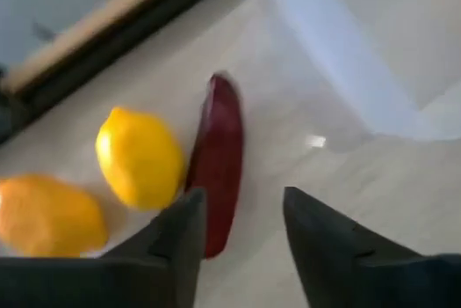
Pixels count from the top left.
Q1. Within the camera frame, is the orange fruit at [46, 215] situated up or down from the yellow lemon?
A1. down

Q2. Express, in the camera's frame, the shift needed to bring the dark red chili at [219, 167] to the location of the yellow lemon at [140, 157]: left/right, up/down, forward/back.
A2. left: 47 mm, up: 7 mm and back: 17 mm

Q3. As the image shows it, is the orange fruit at [46, 215] left or right of the yellow lemon?
A3. left

Q4. Does a 87 mm forward stroke of the gripper leave the fingertips short of the orange fruit at [46, 215]?
A4. no

